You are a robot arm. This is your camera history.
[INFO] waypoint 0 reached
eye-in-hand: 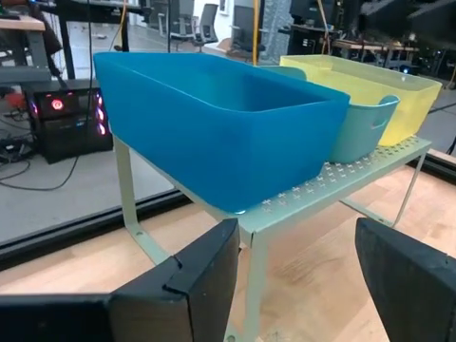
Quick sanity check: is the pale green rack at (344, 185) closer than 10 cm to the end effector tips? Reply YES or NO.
NO
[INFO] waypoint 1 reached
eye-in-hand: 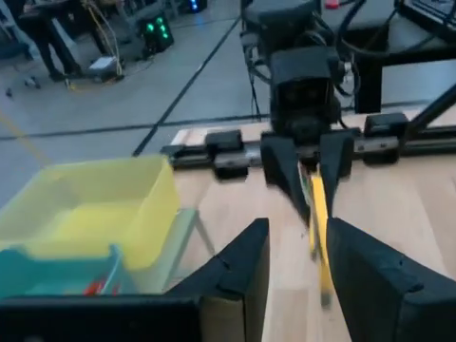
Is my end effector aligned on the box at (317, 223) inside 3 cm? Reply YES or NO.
NO
